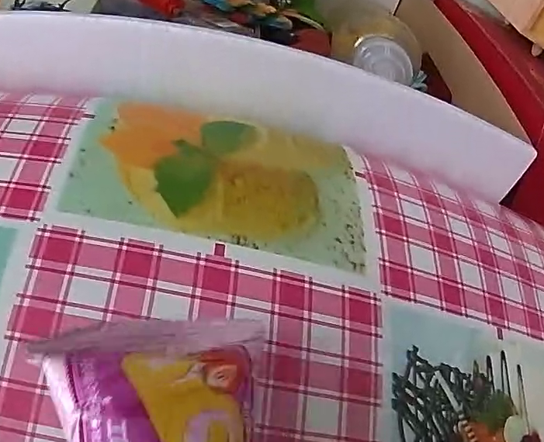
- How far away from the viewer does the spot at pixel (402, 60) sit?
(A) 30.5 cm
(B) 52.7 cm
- A
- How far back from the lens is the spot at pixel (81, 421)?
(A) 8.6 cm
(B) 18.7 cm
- A
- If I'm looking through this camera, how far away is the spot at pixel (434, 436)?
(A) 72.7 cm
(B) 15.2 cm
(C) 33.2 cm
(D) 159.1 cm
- B
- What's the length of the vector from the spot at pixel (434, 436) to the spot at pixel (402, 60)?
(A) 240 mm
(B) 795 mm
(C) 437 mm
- A
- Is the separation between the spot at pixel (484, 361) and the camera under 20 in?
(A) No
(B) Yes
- B
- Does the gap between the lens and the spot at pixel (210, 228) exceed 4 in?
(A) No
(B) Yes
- B
